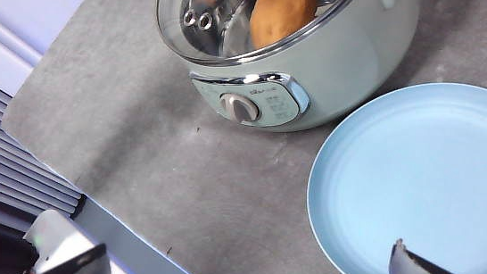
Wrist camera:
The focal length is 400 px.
Q1. What is the steamer seen at x=352, y=62's position relative to the fingertips, in the tool frame? Reply in plain English.
A1. 8.9 centimeters right, 3.8 centimeters up and 24.9 centimeters forward, relative to the hand.

Q2. The potato seen at x=284, y=7 sits on which side of the fingers, left or right? Tell me briefly.
A2. Right for the potato seen at x=284, y=7.

Q3. How far back from the lens is the potato seen at x=284, y=7? Tell me briefly.
A3. Roughly 38.6 centimeters from the viewpoint.

Q4. Need the left-right offset of the plate seen at x=432, y=178 wrt the fingertips. Tell me briefly.
A4. About 16.0 centimeters right.

Q5. Give the vertical distance between the gripper's pointing direction and the potato seen at x=284, y=7 in the hand-mounted camera view. Answer in a sentence.
A5. Move 8.4 centimeters up.

